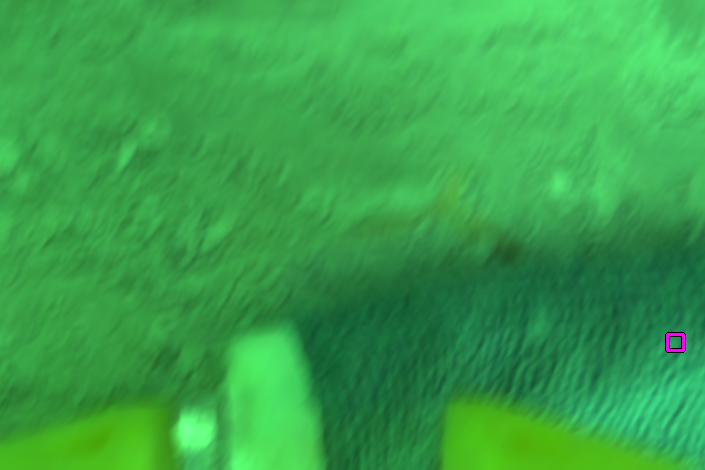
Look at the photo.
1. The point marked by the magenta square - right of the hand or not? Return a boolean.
True
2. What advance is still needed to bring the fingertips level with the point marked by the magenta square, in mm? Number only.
7
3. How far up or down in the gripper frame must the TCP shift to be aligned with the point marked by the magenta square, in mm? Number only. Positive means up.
8
